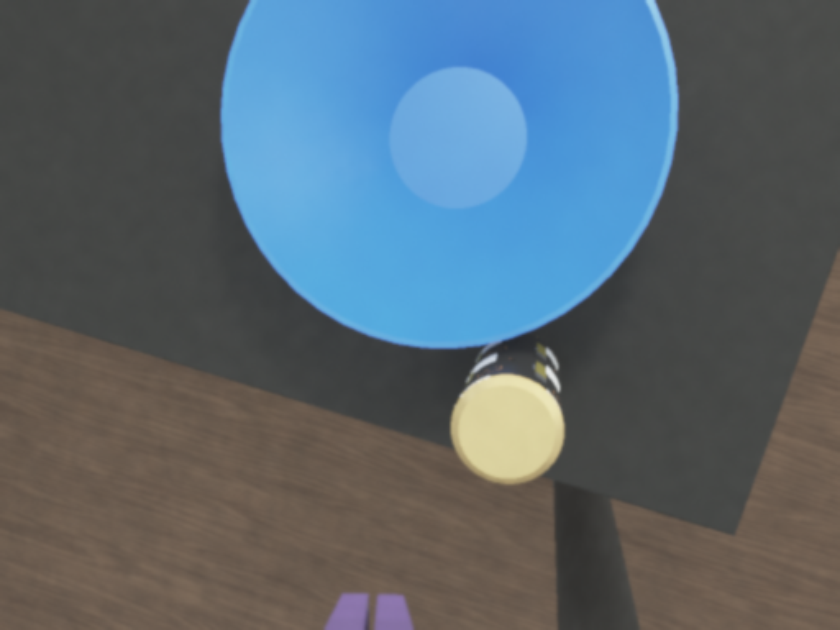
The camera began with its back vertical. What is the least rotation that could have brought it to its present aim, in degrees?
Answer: 78
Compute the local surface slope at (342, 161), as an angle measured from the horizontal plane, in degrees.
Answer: 48
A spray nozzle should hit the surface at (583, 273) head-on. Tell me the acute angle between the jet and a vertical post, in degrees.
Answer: 56
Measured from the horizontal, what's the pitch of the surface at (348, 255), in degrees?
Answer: 50
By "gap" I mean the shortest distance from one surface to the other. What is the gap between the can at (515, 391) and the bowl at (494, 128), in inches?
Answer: 0.4
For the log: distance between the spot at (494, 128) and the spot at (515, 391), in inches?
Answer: 7.4
